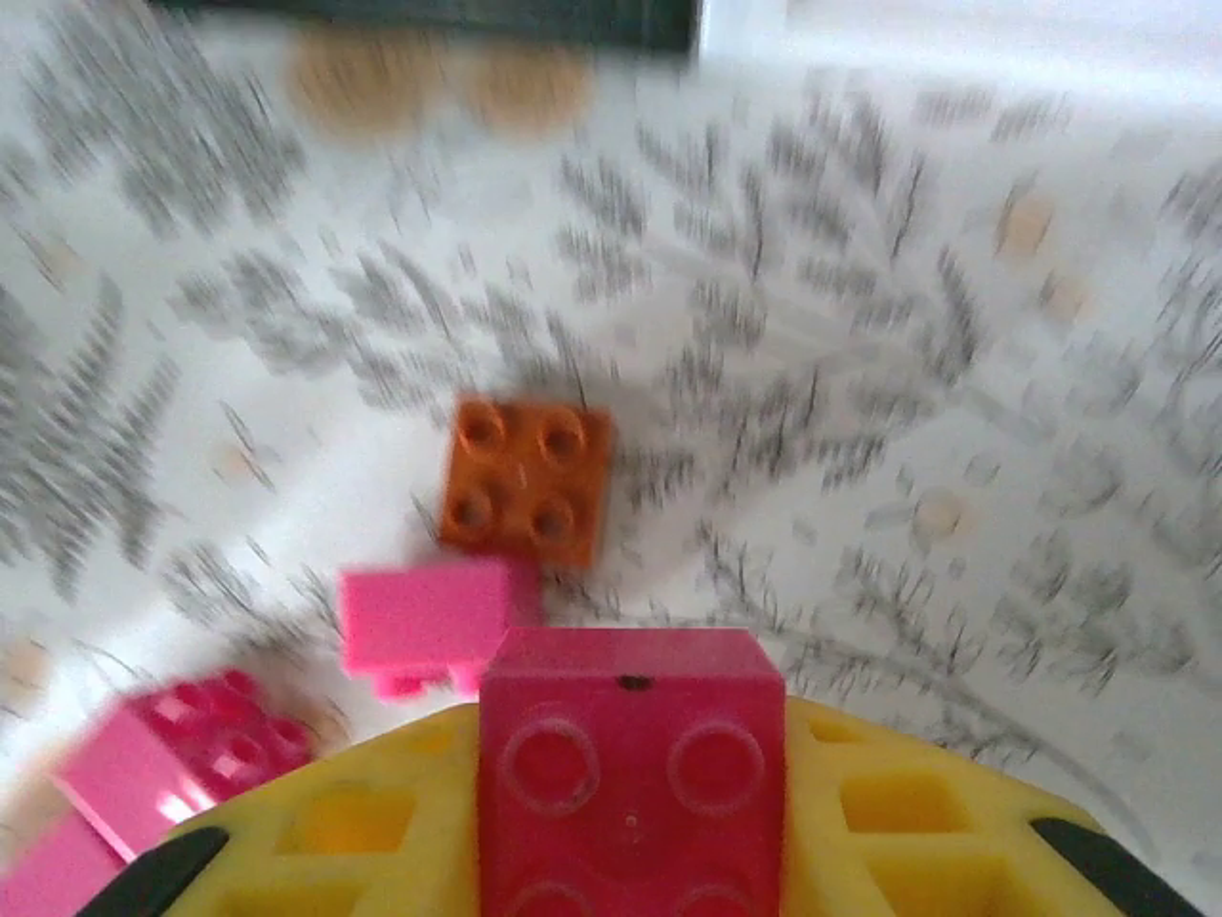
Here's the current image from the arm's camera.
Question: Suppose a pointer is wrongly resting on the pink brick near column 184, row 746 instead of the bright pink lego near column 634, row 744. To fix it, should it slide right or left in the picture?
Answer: right

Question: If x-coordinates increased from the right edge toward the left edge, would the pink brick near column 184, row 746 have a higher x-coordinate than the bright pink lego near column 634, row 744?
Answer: yes

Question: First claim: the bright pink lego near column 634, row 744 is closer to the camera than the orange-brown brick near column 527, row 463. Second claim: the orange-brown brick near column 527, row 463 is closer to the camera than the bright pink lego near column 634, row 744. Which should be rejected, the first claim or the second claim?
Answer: the second claim

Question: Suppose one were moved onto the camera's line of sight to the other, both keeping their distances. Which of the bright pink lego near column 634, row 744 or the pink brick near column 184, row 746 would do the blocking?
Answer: the bright pink lego

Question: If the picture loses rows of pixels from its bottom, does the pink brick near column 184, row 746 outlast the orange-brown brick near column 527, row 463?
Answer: no

